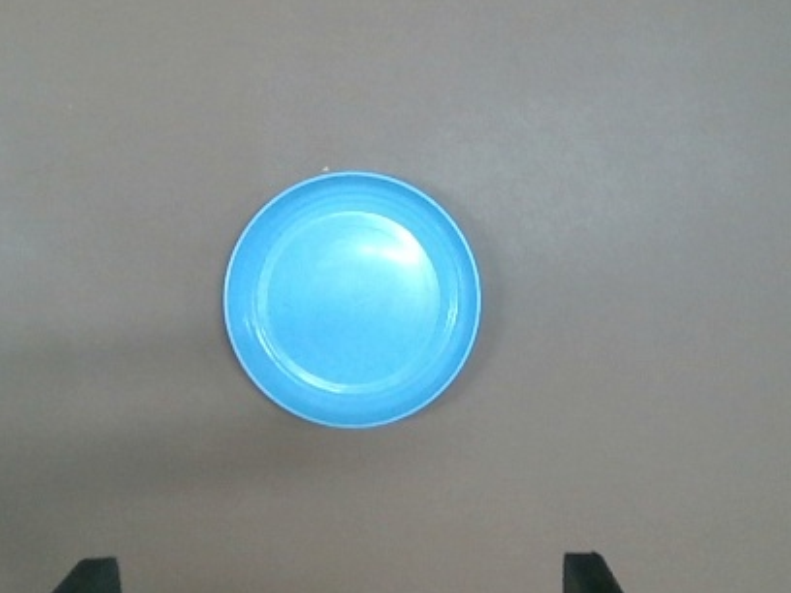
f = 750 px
To fit around the plate, the fingers should spread 19.6 cm.
The scene depth at the plate is 59.0 cm.
